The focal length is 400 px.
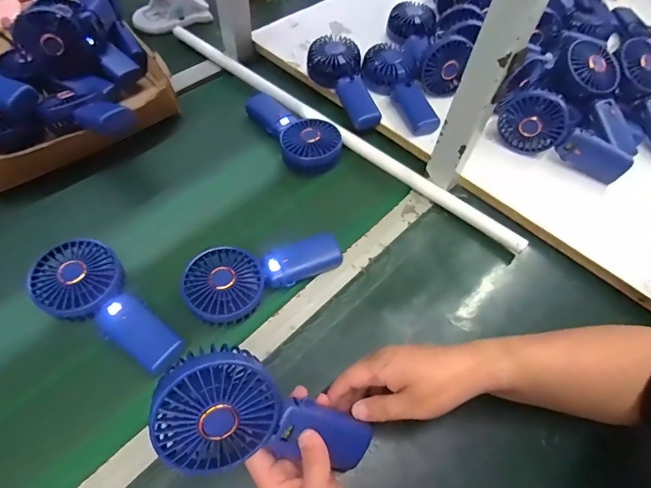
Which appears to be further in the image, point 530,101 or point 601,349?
point 530,101

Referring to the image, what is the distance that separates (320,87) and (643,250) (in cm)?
51.1

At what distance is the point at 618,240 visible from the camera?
510 millimetres

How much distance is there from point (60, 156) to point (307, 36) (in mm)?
463

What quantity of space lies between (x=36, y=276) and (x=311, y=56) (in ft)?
1.591

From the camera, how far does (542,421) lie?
1.332 ft

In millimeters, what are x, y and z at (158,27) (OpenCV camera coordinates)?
(-299, -390, 714)

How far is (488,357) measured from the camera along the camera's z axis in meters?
0.347

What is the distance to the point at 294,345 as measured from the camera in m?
0.427

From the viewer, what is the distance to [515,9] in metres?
0.347

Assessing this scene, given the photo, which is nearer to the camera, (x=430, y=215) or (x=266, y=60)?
(x=430, y=215)

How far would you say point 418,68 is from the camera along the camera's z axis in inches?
24.31

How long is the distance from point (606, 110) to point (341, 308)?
0.479 metres

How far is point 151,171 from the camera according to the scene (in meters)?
0.661

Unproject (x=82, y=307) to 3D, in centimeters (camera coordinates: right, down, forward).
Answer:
(-25.2, 6.6, 41.2)

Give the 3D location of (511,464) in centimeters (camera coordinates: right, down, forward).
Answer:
(18.3, 21.7, 39.0)

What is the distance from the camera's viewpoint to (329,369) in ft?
1.365

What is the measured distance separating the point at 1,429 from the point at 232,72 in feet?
2.406

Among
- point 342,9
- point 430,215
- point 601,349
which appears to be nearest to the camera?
point 601,349

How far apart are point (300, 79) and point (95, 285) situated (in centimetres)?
45.7

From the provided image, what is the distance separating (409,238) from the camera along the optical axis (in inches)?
19.96

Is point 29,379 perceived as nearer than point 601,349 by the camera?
No

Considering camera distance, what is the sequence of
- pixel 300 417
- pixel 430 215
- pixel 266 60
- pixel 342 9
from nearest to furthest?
pixel 300 417 → pixel 430 215 → pixel 266 60 → pixel 342 9
